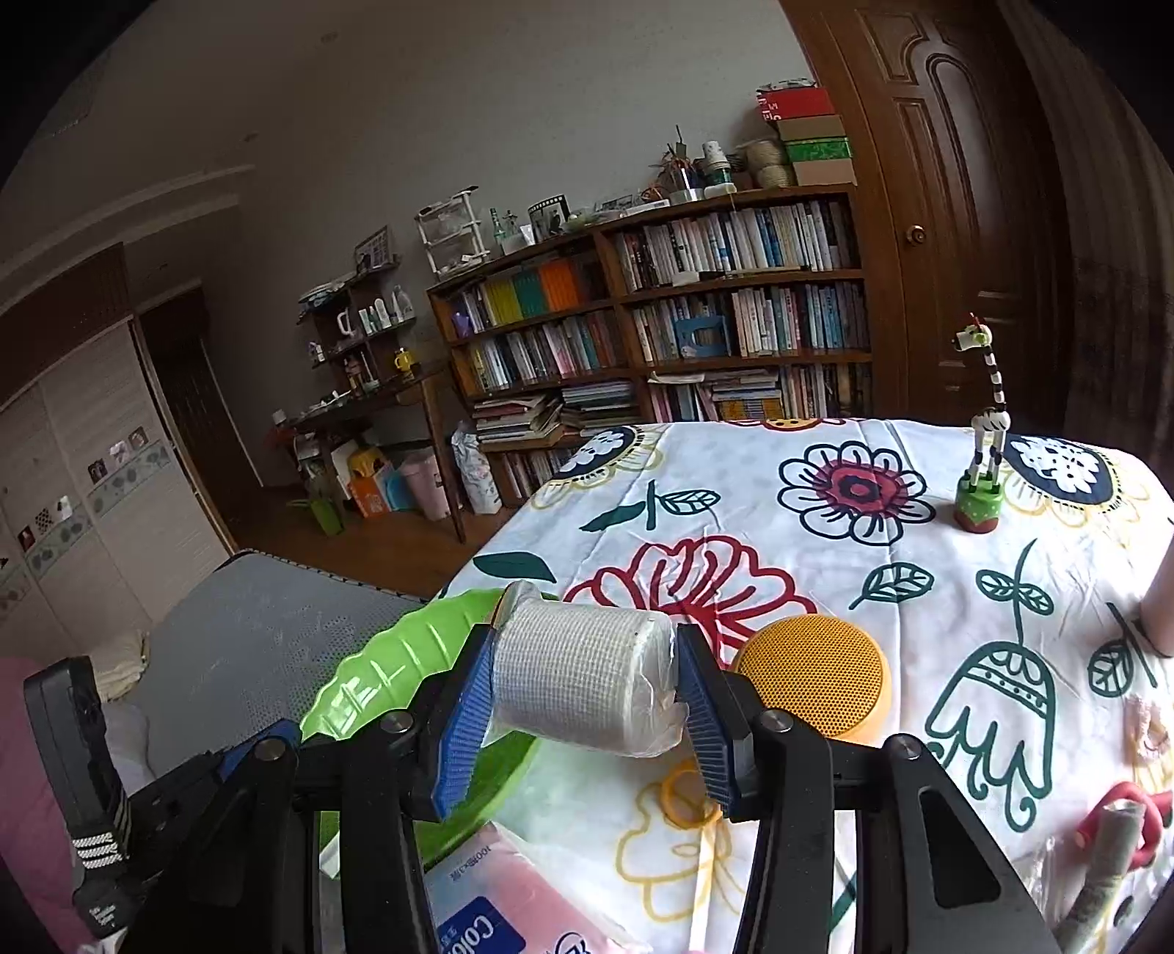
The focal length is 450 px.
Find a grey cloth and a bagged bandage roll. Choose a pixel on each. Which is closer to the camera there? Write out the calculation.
Grey cloth: pixel (246, 650), depth ≈ 96.5 cm
Bagged bandage roll: pixel (580, 674), depth ≈ 10.0 cm
Comparison: 10.0 < 96.5
Answer: bagged bandage roll
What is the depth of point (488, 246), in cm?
153.5
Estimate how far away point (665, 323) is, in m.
1.40
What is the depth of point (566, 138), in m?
1.21
